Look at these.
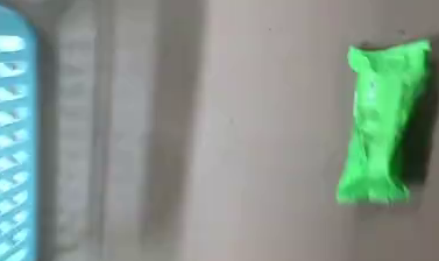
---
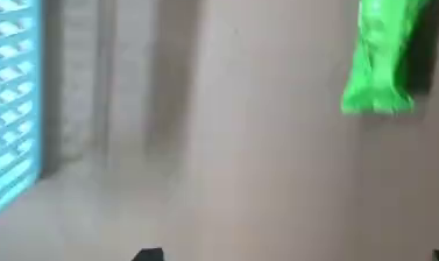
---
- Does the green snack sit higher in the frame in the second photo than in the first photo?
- Yes
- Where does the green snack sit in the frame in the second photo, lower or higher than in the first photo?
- Higher
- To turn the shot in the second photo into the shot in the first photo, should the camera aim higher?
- Yes
